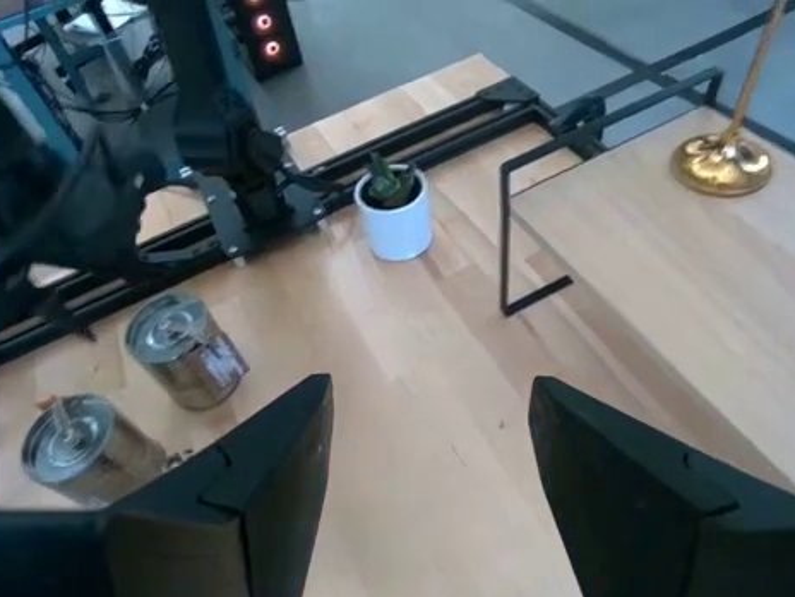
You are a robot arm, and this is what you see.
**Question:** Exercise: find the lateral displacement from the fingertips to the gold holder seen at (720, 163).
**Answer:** Roughly 23.3 cm right for the gold holder.

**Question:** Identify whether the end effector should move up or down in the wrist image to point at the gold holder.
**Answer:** Up in the wrist-cam view.

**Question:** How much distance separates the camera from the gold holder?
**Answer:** Maybe 40.2 cm.

